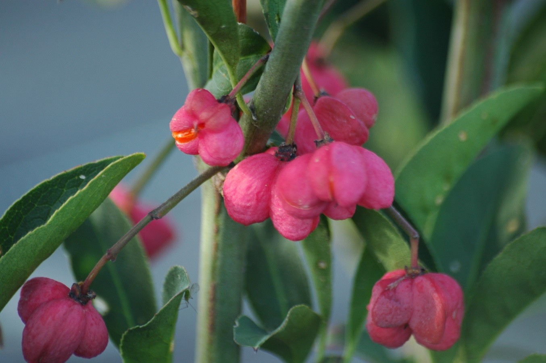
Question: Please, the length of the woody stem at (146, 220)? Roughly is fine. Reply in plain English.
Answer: I'd say 26 millimetres.

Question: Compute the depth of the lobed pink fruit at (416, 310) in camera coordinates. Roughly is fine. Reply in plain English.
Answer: Maybe 130 millimetres.

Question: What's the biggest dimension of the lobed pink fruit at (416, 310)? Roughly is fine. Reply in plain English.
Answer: It's 14 millimetres long.

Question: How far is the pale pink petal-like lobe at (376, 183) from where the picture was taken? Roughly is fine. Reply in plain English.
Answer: 116 millimetres.

